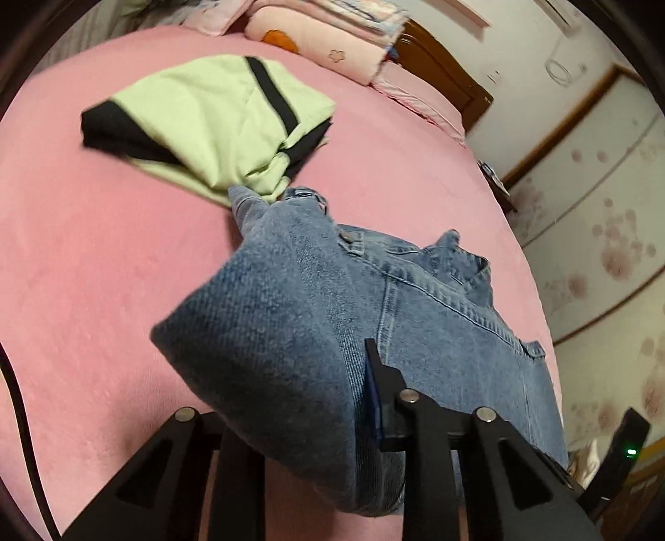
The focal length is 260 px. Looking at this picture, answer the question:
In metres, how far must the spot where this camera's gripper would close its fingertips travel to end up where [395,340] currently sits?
0.100

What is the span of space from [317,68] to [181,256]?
0.998 metres

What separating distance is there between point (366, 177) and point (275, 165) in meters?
0.185

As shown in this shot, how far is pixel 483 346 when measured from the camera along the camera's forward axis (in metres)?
0.276

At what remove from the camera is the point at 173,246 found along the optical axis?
17.1 centimetres

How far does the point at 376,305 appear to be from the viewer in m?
0.225

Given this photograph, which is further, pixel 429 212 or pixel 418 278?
pixel 429 212

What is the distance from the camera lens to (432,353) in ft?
0.738

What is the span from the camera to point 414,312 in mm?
242

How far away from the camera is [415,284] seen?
0.261m

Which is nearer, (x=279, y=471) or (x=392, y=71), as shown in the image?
(x=279, y=471)

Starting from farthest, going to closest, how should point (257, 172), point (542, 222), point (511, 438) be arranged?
point (542, 222), point (257, 172), point (511, 438)

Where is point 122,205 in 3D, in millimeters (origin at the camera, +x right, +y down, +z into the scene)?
(-182, -67, 160)

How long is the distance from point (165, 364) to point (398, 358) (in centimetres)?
17.6

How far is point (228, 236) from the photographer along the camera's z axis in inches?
7.91

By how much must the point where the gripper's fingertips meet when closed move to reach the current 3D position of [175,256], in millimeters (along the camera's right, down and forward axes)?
(-118, -55, 38)

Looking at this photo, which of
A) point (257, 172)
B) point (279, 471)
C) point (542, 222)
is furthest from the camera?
point (542, 222)

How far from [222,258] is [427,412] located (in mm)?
176

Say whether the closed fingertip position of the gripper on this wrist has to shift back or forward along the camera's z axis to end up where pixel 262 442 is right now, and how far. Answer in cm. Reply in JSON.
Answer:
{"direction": "back", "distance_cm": 7.4}

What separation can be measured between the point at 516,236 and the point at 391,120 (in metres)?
1.356

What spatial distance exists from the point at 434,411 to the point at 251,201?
0.181 meters

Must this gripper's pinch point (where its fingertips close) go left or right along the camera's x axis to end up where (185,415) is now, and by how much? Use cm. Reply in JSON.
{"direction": "left", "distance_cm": 4.7}

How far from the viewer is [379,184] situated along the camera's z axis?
38.9 centimetres

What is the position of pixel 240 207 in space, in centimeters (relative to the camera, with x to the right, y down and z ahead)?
(-7.0, -5.7, 18.3)

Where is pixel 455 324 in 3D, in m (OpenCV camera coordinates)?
(0.140, 0.048, 0.265)

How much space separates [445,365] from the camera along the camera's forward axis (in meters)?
0.225

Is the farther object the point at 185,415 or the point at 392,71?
the point at 392,71
